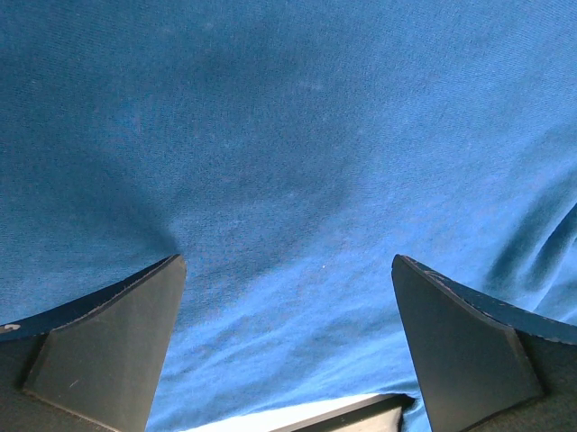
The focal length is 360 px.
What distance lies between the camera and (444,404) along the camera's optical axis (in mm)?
101

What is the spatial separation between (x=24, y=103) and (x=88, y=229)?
48mm

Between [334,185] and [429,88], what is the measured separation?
0.055 meters

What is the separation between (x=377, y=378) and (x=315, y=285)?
5.56 inches

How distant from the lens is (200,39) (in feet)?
0.352

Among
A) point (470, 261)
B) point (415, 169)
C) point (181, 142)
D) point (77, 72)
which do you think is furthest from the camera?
point (470, 261)

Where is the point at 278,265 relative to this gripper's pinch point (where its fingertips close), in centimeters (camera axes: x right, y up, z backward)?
(-0.4, -0.4, -3.0)

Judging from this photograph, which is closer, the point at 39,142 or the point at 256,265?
the point at 39,142

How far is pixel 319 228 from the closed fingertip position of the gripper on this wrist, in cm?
3.2

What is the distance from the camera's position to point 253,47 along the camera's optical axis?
0.113 m

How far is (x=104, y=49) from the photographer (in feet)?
0.333

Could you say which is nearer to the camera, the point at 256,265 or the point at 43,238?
the point at 43,238

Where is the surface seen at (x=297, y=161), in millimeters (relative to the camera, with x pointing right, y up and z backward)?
(4, 25, -145)

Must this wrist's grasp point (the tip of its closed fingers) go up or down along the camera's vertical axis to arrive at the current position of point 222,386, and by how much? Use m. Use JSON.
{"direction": "down", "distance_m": 0.089}

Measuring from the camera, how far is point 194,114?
12.0 cm

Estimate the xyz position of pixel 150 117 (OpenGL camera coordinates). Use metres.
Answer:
(-0.046, 0.035, -0.117)

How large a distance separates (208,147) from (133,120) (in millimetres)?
26

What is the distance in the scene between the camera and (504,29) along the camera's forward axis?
0.440 feet

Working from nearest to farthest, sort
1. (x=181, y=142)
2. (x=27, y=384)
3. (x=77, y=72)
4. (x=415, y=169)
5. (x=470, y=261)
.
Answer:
(x=27, y=384) → (x=77, y=72) → (x=181, y=142) → (x=415, y=169) → (x=470, y=261)

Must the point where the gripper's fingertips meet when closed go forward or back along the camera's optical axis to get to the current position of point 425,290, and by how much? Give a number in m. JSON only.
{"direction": "back", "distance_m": 0.036}

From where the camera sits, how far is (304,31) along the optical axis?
0.374 feet

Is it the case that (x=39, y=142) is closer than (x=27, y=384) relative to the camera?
No

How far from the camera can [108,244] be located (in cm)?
14.0

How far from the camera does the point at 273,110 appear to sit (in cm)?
12.8

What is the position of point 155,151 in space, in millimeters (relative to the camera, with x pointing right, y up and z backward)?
(-47, 25, -124)

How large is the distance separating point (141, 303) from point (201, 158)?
0.055 metres

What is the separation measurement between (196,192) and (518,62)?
0.143 meters
